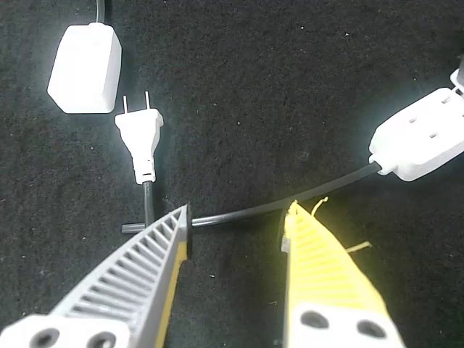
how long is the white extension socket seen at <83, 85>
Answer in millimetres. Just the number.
56
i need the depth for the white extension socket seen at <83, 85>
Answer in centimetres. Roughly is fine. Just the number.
18
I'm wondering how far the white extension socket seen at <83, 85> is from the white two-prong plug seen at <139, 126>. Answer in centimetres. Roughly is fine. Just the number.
4
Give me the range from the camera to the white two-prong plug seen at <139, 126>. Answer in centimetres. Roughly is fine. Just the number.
18
